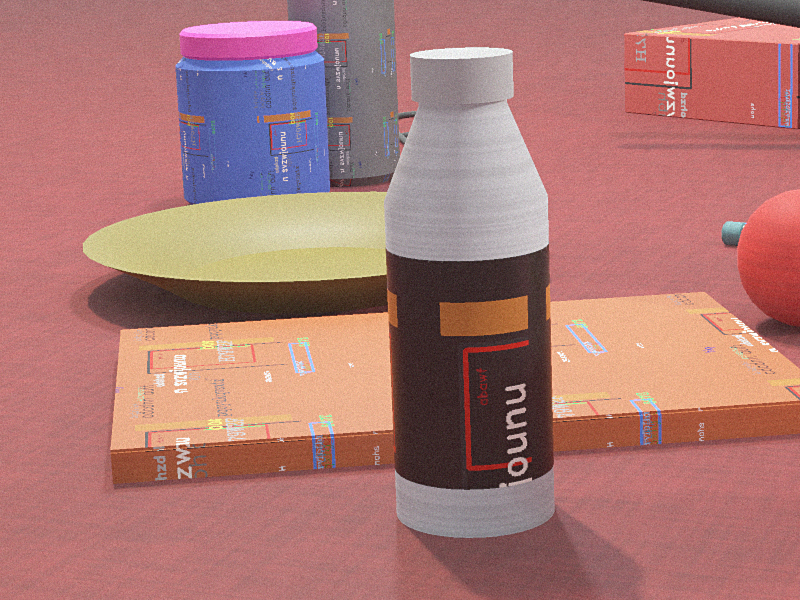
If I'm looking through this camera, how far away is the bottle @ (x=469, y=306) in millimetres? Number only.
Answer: 564
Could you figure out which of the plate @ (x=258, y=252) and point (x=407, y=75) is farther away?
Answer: point (x=407, y=75)
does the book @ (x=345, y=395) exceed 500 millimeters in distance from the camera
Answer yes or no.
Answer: yes
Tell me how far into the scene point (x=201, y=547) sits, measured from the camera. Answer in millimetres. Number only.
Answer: 581
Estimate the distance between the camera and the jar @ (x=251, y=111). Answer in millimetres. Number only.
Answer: 1087
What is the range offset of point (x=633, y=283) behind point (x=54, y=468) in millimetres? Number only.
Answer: 239
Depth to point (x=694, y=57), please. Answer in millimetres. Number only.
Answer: 1397
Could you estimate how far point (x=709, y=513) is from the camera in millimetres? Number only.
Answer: 593
